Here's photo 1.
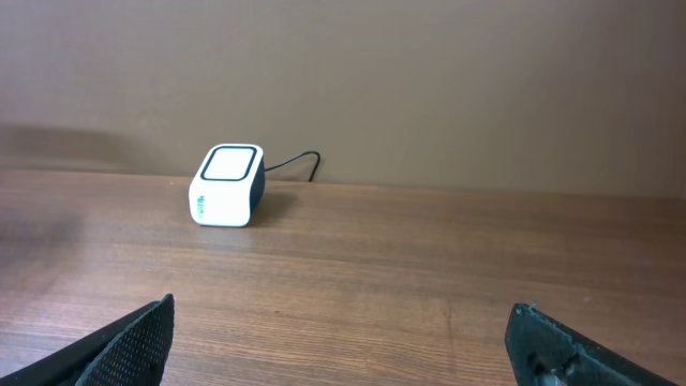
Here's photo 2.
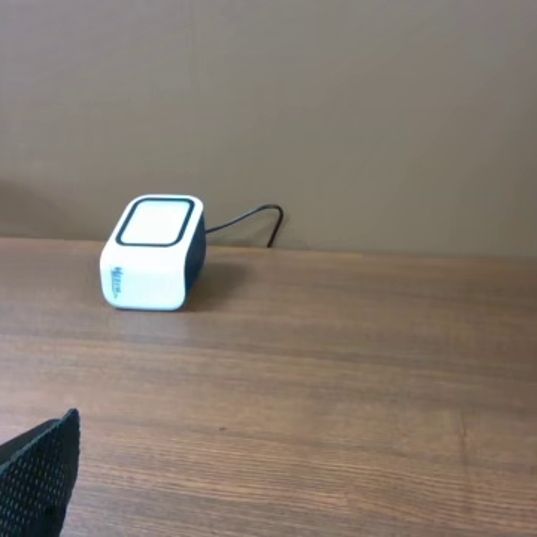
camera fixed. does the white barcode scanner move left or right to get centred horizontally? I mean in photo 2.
Right
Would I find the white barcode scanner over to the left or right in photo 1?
Left
